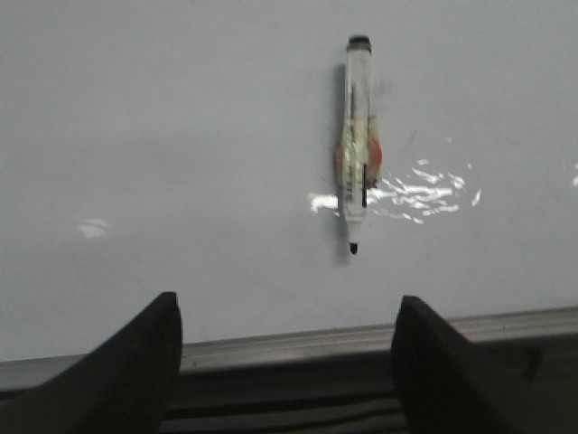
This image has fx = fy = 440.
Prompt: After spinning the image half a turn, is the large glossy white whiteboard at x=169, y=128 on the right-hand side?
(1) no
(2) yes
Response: (2) yes

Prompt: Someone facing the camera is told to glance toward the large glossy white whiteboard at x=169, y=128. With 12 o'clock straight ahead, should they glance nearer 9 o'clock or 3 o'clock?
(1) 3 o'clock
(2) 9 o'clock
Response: (1) 3 o'clock

